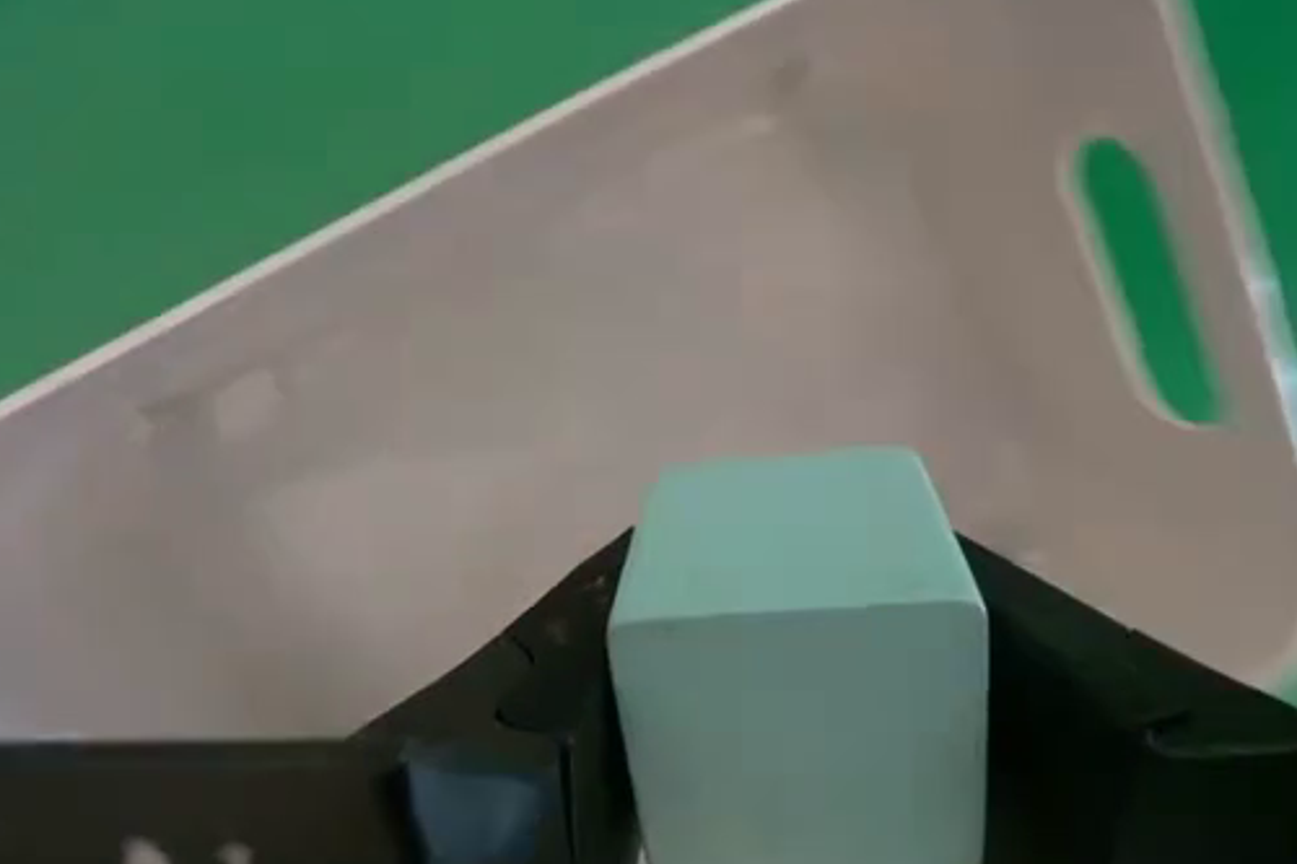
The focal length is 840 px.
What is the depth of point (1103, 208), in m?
0.218
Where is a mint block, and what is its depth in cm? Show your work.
Location: (797, 642)
Endpoints: (610, 662), (987, 662)
Size in pixels = 987 - 610 = 377 px
Real size ~ 3.2 cm
Depth = focal length * real size / size in pixels = 840 * 3.2 / 377 = 7.1 cm
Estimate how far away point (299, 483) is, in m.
0.181
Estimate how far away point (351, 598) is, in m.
0.188
